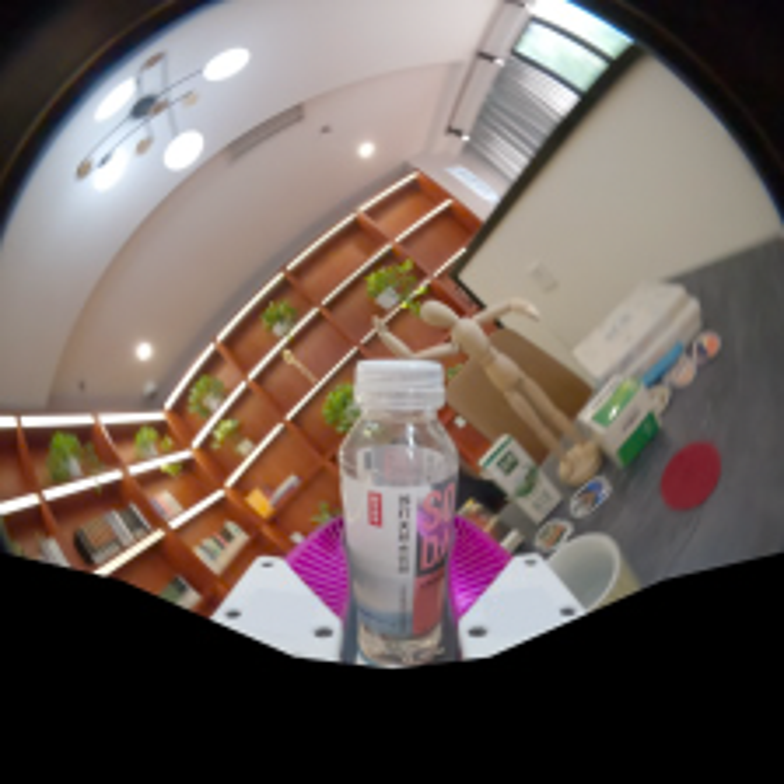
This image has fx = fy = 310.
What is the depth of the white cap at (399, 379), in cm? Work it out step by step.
Physical size ≈ 1.6 cm
Edge pixels: (399, 362), (399, 411)
Size in the image = 411 − 362 = 49 px
Distance = focal length × physical size ÷ size in the image = 310 × 1.6 ÷ 49 = 10.1 cm
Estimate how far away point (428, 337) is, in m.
2.51
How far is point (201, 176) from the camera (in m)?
1.03
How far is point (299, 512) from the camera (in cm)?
243.7
